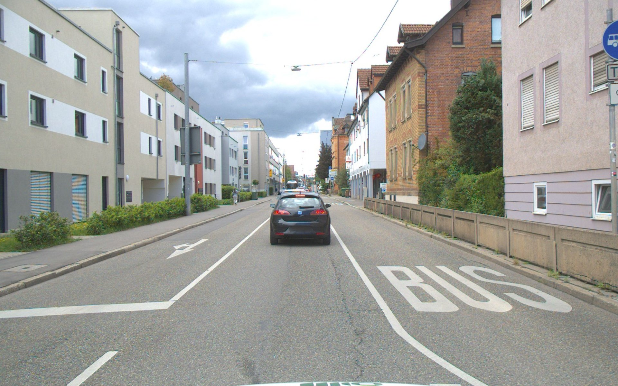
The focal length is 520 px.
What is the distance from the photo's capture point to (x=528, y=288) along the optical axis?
27.3 feet

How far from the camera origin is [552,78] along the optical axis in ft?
42.7

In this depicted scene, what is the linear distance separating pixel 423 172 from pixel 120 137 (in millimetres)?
19890

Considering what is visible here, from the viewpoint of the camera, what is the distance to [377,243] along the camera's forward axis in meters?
14.8

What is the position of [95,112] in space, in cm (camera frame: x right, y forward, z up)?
(-1244, 2963, 423)

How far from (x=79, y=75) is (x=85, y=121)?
2.38 metres

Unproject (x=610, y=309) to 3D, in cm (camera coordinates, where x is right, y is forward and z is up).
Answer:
(394, 691, -152)

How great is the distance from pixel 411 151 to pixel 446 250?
18.1 metres

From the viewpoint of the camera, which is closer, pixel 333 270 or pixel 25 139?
pixel 333 270

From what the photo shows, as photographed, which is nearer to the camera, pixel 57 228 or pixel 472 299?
pixel 472 299

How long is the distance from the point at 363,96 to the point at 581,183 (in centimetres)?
4635

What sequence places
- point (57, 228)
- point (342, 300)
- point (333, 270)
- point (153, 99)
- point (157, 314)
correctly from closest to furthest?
point (157, 314)
point (342, 300)
point (333, 270)
point (57, 228)
point (153, 99)

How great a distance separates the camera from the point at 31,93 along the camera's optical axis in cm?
2259

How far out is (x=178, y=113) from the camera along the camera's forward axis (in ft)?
159

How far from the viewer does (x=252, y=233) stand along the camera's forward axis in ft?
60.4

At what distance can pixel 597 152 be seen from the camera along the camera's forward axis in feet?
36.0

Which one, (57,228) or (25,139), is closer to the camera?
(57,228)

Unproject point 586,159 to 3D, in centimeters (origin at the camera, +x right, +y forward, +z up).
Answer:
(600, 1142, 64)

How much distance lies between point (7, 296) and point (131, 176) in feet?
92.5

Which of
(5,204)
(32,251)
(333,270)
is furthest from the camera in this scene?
(5,204)

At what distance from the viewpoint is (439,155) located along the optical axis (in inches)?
974

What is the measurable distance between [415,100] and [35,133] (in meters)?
18.9

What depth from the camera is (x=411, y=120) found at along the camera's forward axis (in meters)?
29.9
